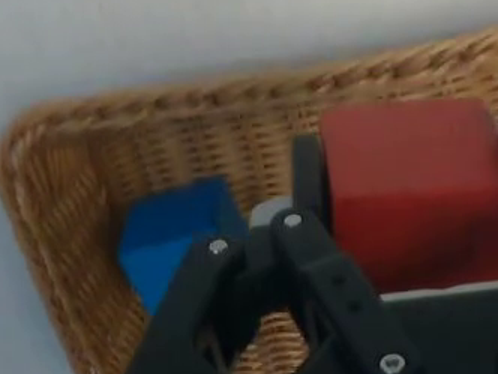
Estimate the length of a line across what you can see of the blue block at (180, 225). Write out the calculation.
Actual size: about 6.7 cm
Edge pixels: (127, 274), (227, 184)
Size in the image = sqrt((227 - 127)^2 + (274 - 184)^2) = 135 px
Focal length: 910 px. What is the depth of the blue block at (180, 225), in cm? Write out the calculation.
Distance = focal length * actual size / size in the image = 910 * 6.7 / 135 = 45.2 cm
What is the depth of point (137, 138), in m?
0.440
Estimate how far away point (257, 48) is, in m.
0.425
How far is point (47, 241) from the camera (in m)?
0.417
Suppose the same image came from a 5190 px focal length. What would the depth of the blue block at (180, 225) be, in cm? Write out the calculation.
Distance = focal length * actual size / size in the image = 5190 * 6.7 / 135 = 257.6 cm
